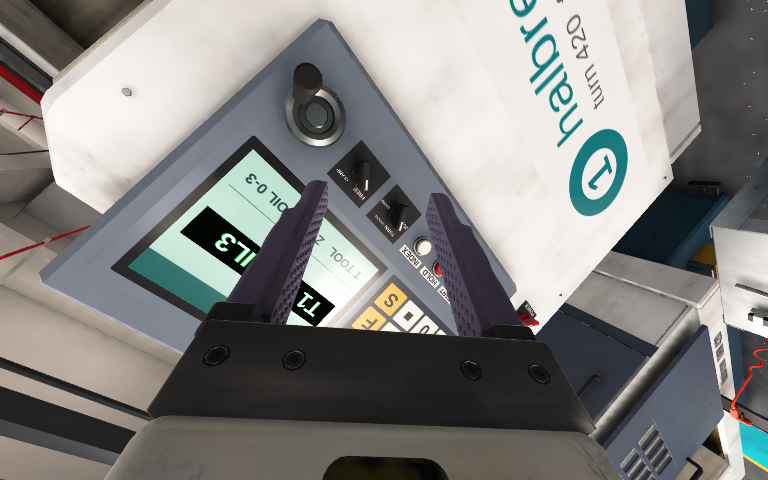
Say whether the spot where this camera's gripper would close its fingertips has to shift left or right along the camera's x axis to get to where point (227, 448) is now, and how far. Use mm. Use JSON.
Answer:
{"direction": "left", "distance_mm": 20}

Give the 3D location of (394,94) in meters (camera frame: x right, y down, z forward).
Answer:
(0.014, -0.190, 0.355)

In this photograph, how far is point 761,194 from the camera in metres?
0.537

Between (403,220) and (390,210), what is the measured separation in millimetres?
25

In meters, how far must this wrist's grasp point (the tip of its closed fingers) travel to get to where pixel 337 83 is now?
0.213

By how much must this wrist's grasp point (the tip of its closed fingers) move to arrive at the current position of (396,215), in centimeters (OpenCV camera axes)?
(2.0, -0.8, 19.4)

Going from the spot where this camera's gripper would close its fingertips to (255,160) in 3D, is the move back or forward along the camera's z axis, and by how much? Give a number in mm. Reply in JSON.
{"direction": "forward", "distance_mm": 131}

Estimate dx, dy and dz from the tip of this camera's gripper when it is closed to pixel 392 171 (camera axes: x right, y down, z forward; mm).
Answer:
(15, -66, 192)

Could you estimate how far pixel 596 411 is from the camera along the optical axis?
0.941m

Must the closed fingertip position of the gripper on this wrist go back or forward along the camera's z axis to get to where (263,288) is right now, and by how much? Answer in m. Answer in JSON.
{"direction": "back", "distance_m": 0.083}

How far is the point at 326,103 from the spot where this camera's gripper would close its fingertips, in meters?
0.171

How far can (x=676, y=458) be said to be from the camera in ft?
4.003

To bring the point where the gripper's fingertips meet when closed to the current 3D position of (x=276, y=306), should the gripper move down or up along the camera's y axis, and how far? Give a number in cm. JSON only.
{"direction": "down", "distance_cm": 4.5}

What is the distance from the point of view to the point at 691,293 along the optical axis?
3.239 ft

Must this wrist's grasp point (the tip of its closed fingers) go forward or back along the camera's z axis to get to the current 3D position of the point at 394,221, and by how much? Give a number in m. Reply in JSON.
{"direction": "forward", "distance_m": 0.196}

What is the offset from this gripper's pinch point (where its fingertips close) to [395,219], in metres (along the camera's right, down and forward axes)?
(0.019, -0.002, 0.194)

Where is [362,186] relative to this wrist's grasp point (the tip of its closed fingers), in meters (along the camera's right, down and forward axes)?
(-0.022, -0.039, 0.156)

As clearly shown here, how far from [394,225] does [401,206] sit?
1.05 inches

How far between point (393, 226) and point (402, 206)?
0.030 m

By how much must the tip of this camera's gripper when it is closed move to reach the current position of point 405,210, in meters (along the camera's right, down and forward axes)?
(0.031, -0.013, 0.183)
